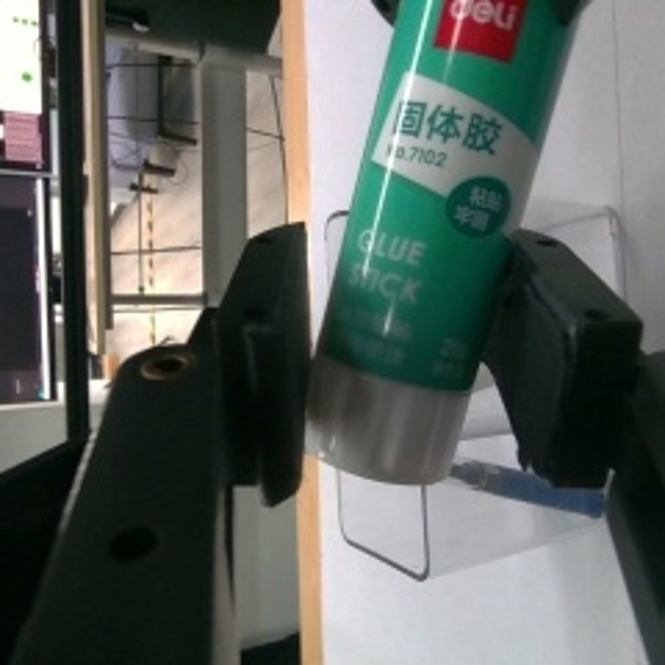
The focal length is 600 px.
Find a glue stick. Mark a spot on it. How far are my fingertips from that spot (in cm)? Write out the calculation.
Where the fingertips would meet: at (386, 306), depth ~ 10.8 cm
Glue stick: at (475, 51), depth ~ 7.8 cm
Forward = object depth - fingertip depth = 7.8 - 10.8 = -3.0 cm
Right of the fingertips ~ 1.0 cm
Down from the fingertips ~ -3.2 cm
Total distance = sqrt(forward**2 + right**2 + down**2) = sqrt((-3.0)**2 + 1.0**2 + (-3.2)**2) = 4.5 cm
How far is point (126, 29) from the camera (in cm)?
181.0
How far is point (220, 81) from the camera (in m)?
2.009
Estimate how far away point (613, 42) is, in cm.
24.0
